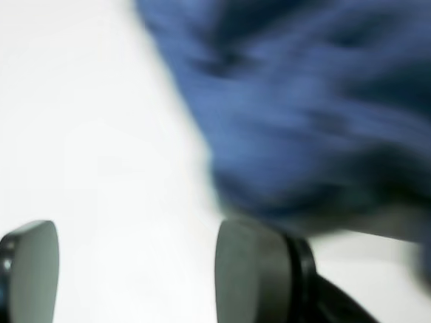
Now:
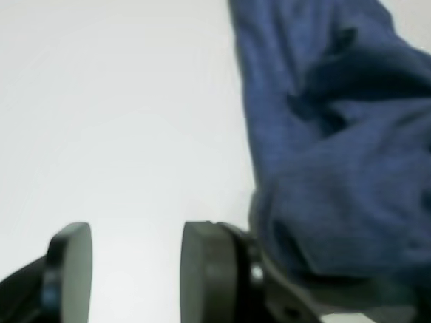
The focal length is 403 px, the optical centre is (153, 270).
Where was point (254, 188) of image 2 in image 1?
[210, 155]
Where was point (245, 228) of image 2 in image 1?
[208, 193]
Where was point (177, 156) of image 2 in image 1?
[129, 157]
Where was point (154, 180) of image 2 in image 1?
[113, 185]
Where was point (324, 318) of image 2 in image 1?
[312, 246]
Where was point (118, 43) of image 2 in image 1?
[57, 91]
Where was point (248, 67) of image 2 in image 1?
[173, 59]
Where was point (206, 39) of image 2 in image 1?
[132, 54]
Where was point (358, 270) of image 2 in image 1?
[304, 181]
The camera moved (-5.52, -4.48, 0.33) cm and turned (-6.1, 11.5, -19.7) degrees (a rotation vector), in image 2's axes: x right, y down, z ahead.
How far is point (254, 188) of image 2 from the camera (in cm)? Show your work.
Match in image 1: (210, 155)
Lens distortion: small
Corrected for the turn = (210, 155) rotated by (6.1, -11.5, 19.7) degrees = (174, 123)
Parallax in x = 174 - 254 = -80 px
Pixels from centre = 174 - 153 = 21 px
Depth = (focal length * move right - pixels from centre * move ahead) / parallax = (403 * (-5.52) - 21 * 0.33) / (-80) = (-2224.56 - 6.93) / (-80) = -2231.49 / (-80) = 27.9 cm
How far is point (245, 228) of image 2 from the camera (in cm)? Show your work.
Match in image 1: (208, 193)
Lens distortion: small
Corrected for the turn = (208, 193) rotated by (6.1, -11.5, 19.7) degrees = (159, 159)
Parallax in x = 159 - 245 = -86 px
Pixels from centre = 159 - 153 = 6 px
Depth = (focal length * move right - pixels from centre * move ahead) / parallax = (403 * (-5.52) - 6 * 0.33) / (-86) = (-2224.56 - 1.98) / (-86) = -2226.54 / (-86) = 25.9 cm
